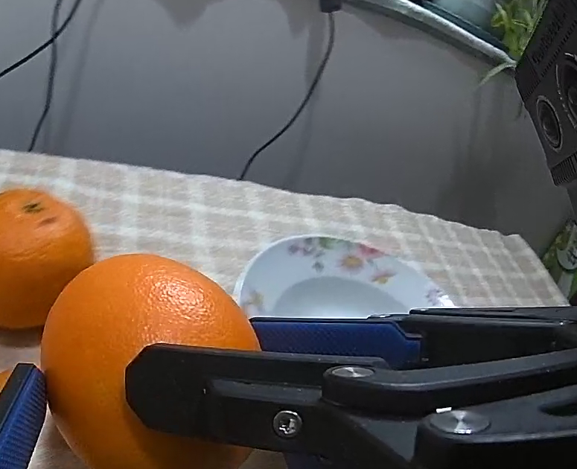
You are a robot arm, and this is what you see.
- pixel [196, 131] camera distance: 0.518 metres
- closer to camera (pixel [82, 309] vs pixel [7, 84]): pixel [82, 309]
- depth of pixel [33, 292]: 0.177 metres
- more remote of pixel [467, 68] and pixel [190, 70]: pixel [467, 68]
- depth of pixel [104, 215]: 0.287 metres
